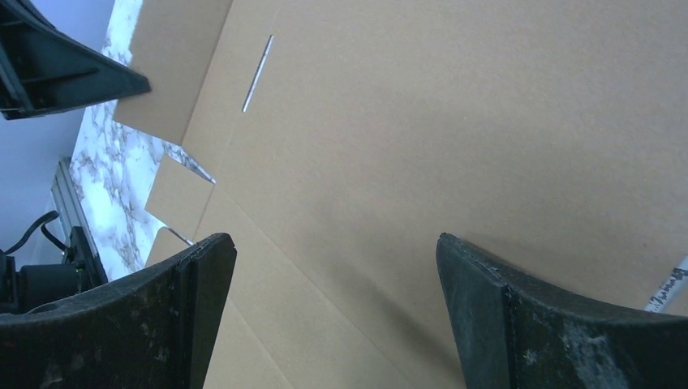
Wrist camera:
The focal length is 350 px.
Looking down the gripper's axis, the fingertips are behind the cardboard seen at (464, 119) by 46 millimetres.
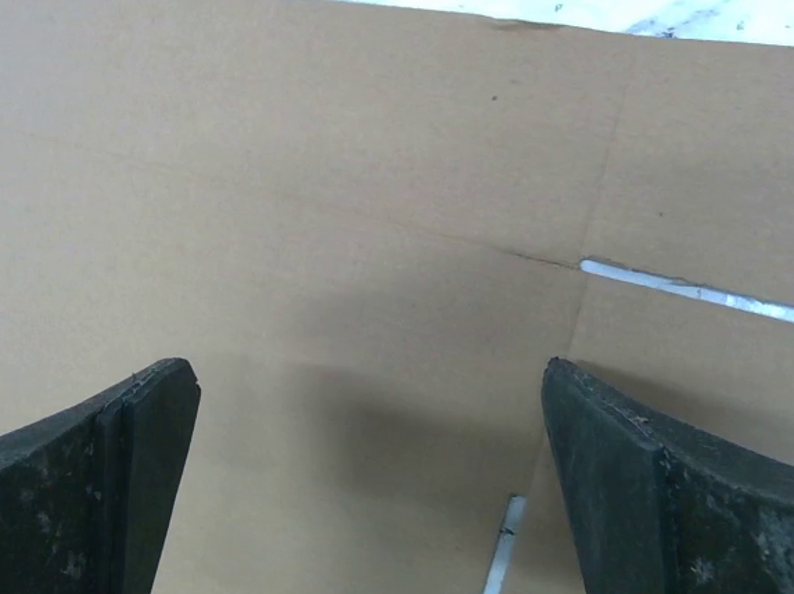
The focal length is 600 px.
Looking down the gripper's axis, the fingertips are behind the cardboard seen at (291, 190) by 62 millimetres.
